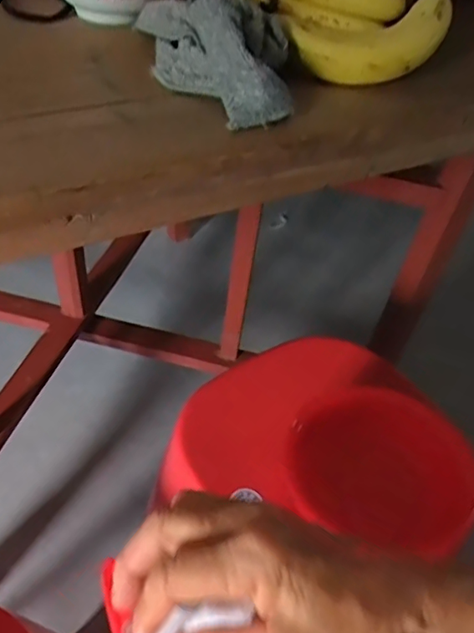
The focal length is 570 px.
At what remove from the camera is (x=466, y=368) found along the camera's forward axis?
1566 mm

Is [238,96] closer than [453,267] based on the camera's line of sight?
Yes

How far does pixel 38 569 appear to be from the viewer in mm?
947

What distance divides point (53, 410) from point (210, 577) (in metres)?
1.023

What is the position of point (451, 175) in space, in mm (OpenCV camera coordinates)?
(239, -155, 653)

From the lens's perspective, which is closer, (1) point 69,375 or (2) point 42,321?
(2) point 42,321

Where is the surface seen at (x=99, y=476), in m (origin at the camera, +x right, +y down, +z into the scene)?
(-0.262, 0.304, 1.048)

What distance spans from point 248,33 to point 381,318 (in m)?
1.008

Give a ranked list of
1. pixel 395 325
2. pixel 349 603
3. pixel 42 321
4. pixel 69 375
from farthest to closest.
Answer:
1. pixel 395 325
2. pixel 69 375
3. pixel 42 321
4. pixel 349 603

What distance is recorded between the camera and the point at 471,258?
1.099 meters

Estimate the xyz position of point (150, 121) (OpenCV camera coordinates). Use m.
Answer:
(-0.060, -0.132, 0.398)

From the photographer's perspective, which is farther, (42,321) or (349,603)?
(42,321)

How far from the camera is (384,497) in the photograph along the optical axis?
55.6cm

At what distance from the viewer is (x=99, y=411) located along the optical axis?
47.96 inches

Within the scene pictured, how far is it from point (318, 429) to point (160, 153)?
0.324m

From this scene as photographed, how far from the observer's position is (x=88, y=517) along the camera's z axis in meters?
1.009

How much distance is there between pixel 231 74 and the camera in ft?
1.326

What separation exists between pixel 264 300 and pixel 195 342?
1.381 ft

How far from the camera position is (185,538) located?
0.245 m

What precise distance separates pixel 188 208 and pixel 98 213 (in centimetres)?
6.4

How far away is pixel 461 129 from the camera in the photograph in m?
0.490

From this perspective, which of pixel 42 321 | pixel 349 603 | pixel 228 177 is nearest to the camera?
pixel 349 603

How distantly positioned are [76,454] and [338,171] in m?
0.919
